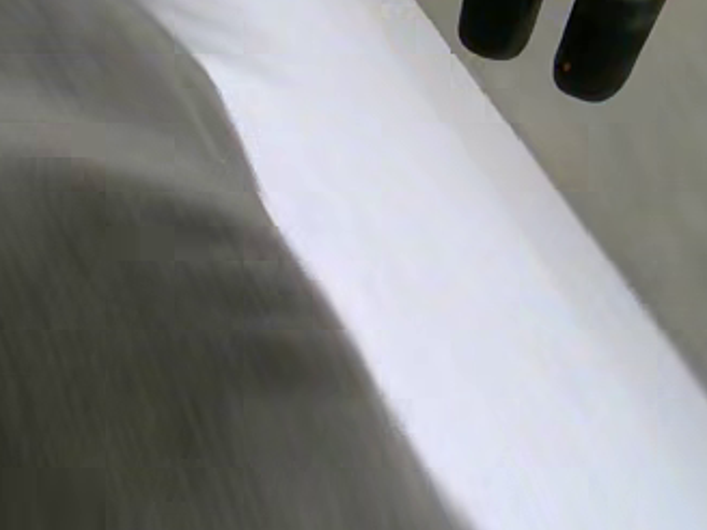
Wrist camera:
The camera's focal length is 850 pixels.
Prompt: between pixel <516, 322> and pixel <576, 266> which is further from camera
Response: pixel <576, 266>

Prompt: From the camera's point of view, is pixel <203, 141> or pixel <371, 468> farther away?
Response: pixel <203, 141>

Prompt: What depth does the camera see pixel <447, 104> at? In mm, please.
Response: ~651 millimetres

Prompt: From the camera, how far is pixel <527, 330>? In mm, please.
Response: ~450 millimetres

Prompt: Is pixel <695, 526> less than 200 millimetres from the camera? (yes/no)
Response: no

